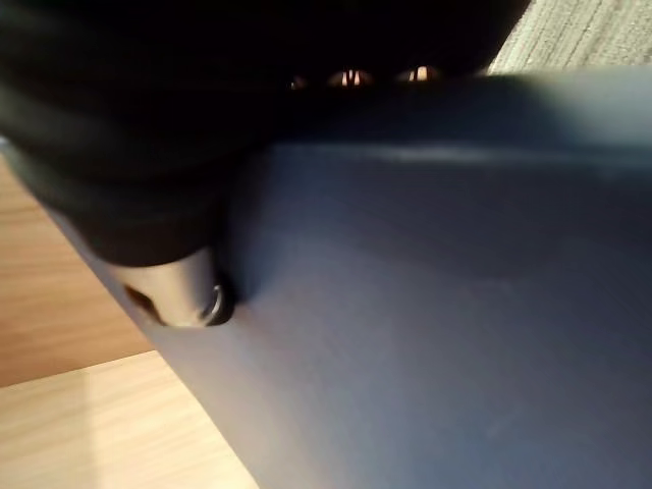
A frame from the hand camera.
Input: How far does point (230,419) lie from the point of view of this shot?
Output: approximately 160 millimetres
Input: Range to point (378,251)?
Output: approximately 55 millimetres
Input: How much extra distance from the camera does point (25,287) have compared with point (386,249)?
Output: approximately 304 millimetres
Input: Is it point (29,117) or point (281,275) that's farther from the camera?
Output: point (281,275)
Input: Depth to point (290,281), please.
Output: approximately 75 millimetres
